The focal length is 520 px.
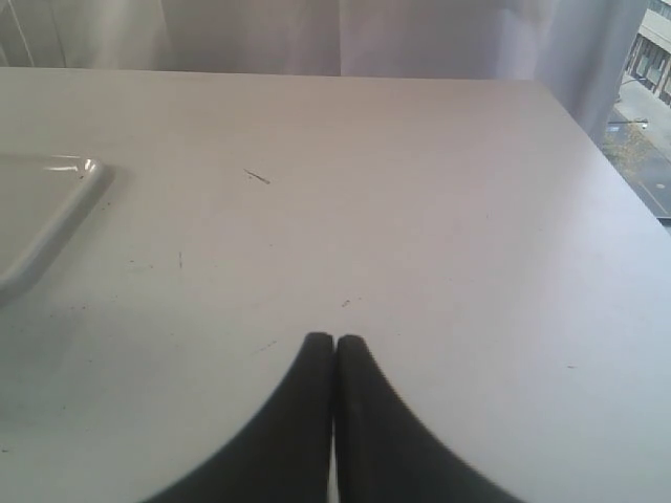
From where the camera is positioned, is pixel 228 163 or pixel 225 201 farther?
pixel 228 163

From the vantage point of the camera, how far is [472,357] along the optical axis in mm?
306

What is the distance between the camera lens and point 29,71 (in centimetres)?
74.3

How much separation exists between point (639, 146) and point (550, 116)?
6.583 feet

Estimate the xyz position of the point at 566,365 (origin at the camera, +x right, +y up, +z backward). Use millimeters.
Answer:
(134, -79, -300)

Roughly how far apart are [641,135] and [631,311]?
7.792 feet

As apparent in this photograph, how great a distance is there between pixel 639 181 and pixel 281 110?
6.188 ft

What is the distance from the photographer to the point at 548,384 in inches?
11.40

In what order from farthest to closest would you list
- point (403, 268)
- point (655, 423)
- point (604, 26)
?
point (604, 26) > point (403, 268) > point (655, 423)

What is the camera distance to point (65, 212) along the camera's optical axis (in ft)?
1.425

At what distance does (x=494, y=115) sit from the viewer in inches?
23.17

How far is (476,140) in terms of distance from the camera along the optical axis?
538 millimetres

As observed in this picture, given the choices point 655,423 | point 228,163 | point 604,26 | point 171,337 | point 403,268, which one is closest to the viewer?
point 655,423

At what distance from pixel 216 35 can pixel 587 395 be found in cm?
64.3

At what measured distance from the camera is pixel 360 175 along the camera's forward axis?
0.484 metres

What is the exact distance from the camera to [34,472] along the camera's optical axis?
0.834ft

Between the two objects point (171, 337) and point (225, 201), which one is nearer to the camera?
point (171, 337)

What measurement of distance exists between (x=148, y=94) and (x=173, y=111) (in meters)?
0.072

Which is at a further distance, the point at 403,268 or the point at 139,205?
the point at 139,205

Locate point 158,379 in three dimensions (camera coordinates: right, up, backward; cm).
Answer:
(-10.0, -8.7, -29.8)

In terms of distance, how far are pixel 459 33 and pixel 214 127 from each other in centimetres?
35.7

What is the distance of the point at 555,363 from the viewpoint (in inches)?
11.88

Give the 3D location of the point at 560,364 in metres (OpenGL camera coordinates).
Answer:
(0.131, -0.079, -0.301)
